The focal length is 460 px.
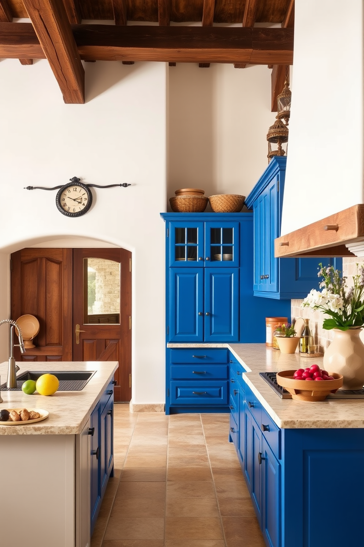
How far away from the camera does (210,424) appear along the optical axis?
16.0ft

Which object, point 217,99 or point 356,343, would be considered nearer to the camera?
point 356,343

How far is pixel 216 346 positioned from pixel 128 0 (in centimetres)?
390

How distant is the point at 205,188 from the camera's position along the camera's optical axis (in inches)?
226

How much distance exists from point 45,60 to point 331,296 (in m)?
4.56

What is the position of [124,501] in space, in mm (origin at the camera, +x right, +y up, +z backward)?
(-397, -1563, -3158)

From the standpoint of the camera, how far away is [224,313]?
17.1ft

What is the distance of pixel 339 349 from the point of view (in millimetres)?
2416

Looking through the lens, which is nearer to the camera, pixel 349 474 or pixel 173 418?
pixel 349 474

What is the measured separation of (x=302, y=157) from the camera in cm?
233

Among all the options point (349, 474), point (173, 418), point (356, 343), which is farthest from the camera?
point (173, 418)

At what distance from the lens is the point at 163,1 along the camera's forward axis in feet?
15.9

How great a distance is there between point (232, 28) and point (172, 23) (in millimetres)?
1025

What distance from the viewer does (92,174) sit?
17.3ft

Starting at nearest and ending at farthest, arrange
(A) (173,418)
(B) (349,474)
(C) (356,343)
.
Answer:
(B) (349,474), (C) (356,343), (A) (173,418)

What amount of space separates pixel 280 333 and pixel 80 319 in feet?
9.50

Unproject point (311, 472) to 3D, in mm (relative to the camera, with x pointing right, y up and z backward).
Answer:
(556, -852, -1978)

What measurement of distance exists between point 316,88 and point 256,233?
2.86 metres

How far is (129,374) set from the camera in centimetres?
586

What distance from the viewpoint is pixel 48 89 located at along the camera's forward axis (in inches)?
208

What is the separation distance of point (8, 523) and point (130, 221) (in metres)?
3.66

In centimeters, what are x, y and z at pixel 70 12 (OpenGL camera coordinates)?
(-121, 282, -497)

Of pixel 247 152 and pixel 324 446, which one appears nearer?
pixel 324 446
